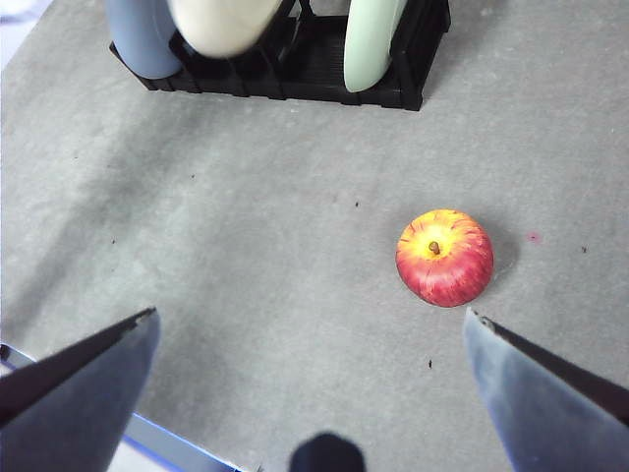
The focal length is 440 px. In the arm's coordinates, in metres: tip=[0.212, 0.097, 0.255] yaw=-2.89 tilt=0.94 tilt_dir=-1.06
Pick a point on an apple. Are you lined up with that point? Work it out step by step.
Apple: at (444, 256)
Spot straight below the gripper: (426, 422)
Offset right in the image ≈ 0.032 m
Offset up in the image ≈ 0.102 m
Image right, in the arm's axes = (cos(yaw), sin(yaw)) = (cos(-2.89), sin(-2.89)) = (-0.969, -0.249)
Image up, in the arm's axes = (-sin(yaw), cos(yaw)) = (0.249, -0.969)
Move = offset right · image right + offset up · image up = 0.032 · (-0.969, -0.249) + 0.102 · (0.249, -0.969) = (-0.006, -0.107) m
Goal = tip + move = (0.212, 0.097) + (-0.006, -0.107) = (0.206, -0.010) m
Distance to move = √((-0.006)² + (-0.107)²) = 0.107 m
Lined up (within 0.02 m)? 0.107 ≥ 0.02, so no
